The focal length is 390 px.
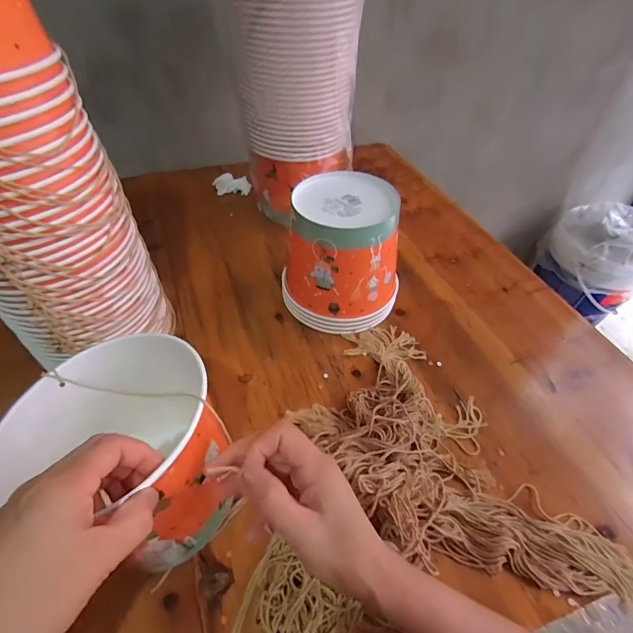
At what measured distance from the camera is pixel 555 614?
34.0cm

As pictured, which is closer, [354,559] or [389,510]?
[354,559]

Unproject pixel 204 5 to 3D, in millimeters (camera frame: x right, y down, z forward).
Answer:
(-197, -546, 645)

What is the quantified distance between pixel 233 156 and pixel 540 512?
78.9 cm

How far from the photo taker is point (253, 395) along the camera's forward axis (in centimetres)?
46.2

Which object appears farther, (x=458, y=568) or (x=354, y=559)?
(x=458, y=568)

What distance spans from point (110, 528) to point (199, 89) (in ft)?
2.508

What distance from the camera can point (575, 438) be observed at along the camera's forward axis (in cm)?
43.7

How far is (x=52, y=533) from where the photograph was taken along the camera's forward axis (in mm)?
185

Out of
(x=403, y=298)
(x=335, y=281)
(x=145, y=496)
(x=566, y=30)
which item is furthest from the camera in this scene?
(x=566, y=30)

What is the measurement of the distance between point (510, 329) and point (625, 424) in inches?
6.40

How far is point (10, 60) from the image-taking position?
0.257 meters

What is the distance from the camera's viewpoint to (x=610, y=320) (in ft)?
4.671

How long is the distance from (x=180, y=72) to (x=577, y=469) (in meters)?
0.850

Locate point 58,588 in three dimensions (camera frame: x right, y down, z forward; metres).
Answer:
(-0.119, 0.125, 0.180)

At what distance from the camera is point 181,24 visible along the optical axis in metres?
0.653

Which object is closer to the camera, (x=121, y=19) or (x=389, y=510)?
(x=389, y=510)

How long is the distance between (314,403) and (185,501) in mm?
194

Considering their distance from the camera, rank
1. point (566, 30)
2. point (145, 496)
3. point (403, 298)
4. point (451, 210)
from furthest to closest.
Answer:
point (566, 30)
point (451, 210)
point (403, 298)
point (145, 496)

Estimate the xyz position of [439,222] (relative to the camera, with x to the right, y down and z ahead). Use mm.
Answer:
(217, -168, 688)

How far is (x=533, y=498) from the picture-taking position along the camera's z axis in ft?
1.289

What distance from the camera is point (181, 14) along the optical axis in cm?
64.5

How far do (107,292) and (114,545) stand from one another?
267mm
